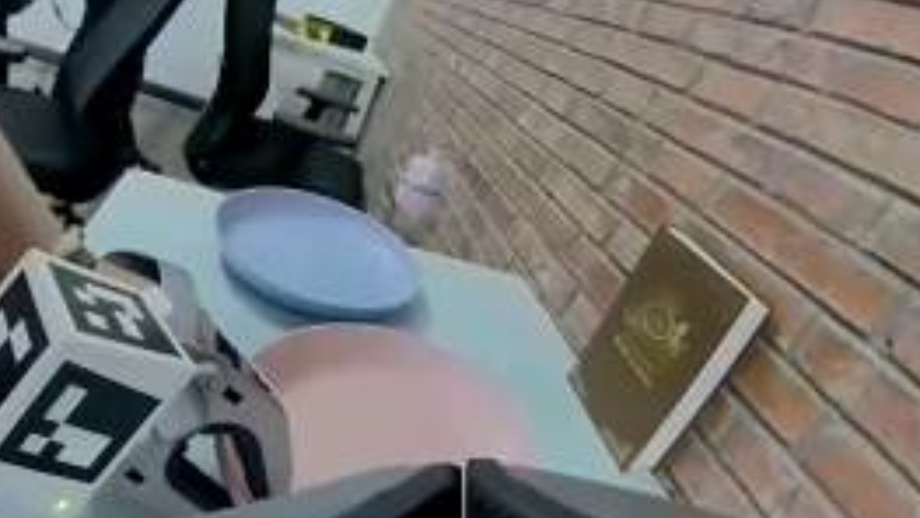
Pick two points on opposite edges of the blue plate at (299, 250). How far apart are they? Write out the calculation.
True size: about 26.3 cm
Opposite edges: (218, 223), (417, 289)
Size in pixels = sqrt((417 - 218)^2 + (289 - 223)^2) = 210 px
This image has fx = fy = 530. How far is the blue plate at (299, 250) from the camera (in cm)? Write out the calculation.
Depth = focal length * true size / size in pixels = 530 * 26.3 / 210 = 66.4 cm
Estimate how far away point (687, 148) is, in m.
0.655
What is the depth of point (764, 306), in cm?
46.1
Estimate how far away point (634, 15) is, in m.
0.842
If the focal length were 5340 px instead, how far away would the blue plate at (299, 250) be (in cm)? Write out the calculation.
Depth = focal length * true size / size in pixels = 5340 * 26.3 / 210 = 668.8 cm
